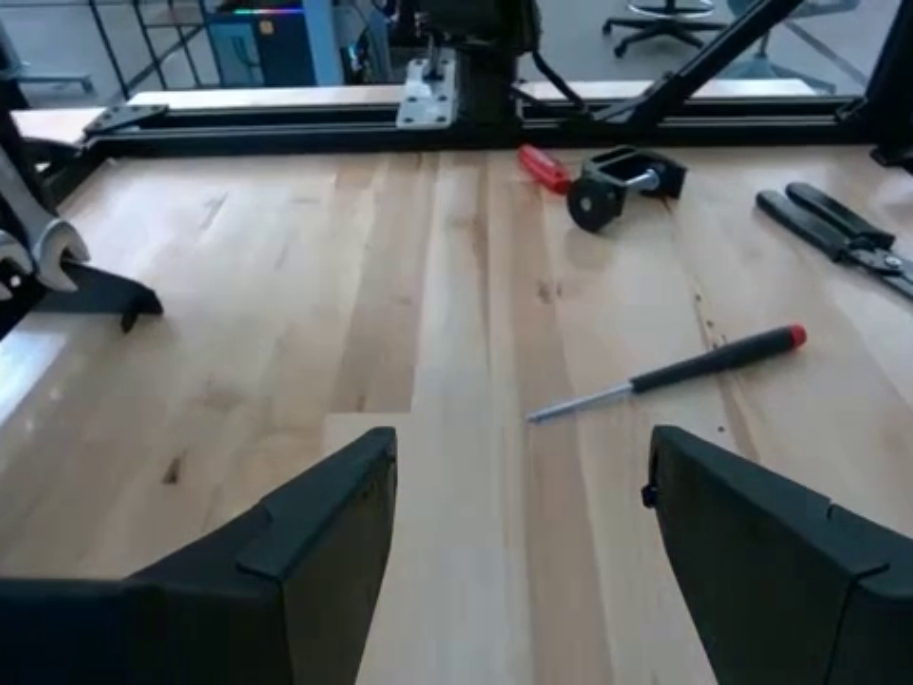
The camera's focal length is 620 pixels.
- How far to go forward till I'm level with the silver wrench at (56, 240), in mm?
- 158 mm
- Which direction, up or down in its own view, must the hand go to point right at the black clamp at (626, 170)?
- up
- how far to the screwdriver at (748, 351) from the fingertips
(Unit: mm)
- 276 mm
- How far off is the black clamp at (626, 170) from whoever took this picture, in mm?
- 487 mm
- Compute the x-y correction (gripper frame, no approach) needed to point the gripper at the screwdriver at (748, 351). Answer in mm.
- right 142 mm, then down 64 mm
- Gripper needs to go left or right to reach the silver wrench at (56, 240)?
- left
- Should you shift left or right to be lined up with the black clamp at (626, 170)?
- right
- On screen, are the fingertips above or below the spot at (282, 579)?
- above
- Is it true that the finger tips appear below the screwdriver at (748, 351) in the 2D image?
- yes
